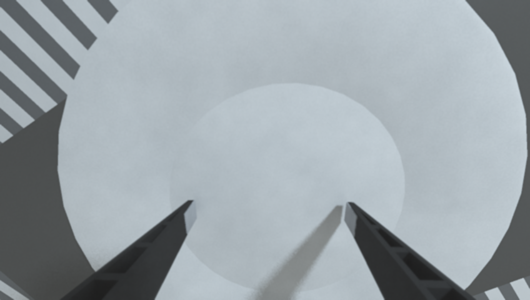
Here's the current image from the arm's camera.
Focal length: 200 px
Question: how far should the hand go to the side and up or down to be in front of pixel 50,238
In centimetres, please.
Answer: 14.5 left and 2.8 down

Question: How far above or below the gripper's pointing line is the plate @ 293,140 in the wrist camera image (centimetres)?
Answer: 4.0 up

Question: What's the distance between the gripper's fingertips and pixel 324,280 (centimetres)? Digits only.
Answer: 6.8

Question: What is pixel 528,129's position relative to the fingertips, in the tool frame (centimetres)?
Answer: 14.1 right, 4.6 up and 1.1 forward

Question: In which direction and by how much should the end effector translate sideways to align with the plate (centimetres)?
Answer: 1.2 right

